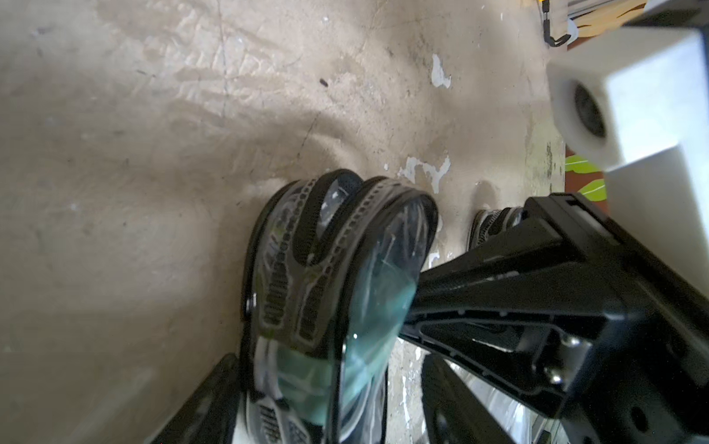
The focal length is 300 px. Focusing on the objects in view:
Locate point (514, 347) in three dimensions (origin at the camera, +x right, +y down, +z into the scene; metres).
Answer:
(0.070, 0.052, 0.142)

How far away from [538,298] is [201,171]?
12.6 cm

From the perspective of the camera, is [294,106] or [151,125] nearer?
[151,125]

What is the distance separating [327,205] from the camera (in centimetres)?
9.7

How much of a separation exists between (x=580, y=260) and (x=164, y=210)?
0.151m

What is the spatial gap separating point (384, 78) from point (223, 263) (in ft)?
0.404

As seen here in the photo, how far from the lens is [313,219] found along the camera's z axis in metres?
0.094

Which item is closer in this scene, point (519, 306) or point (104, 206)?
point (104, 206)

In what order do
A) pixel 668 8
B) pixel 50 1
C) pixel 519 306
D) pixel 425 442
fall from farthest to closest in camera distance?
pixel 425 442 → pixel 519 306 → pixel 668 8 → pixel 50 1

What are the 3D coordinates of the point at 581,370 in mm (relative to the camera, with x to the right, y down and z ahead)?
(83, 51, 120)

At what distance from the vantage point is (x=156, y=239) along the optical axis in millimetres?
83

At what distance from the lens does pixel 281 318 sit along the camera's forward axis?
8.8 centimetres

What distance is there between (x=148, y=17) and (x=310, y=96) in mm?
61

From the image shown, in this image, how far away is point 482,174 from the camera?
0.905 ft

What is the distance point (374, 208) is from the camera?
9.6cm

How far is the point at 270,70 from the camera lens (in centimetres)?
10.7

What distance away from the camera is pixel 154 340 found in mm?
84

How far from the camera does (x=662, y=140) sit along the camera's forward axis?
8.5cm

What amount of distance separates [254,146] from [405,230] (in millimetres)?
61

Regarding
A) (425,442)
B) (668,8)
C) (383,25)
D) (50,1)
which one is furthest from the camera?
(425,442)

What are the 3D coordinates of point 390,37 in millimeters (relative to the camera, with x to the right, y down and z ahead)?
(19, -97, 163)

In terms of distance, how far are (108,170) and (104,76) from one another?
0.023 m

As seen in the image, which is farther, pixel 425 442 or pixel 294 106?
pixel 425 442
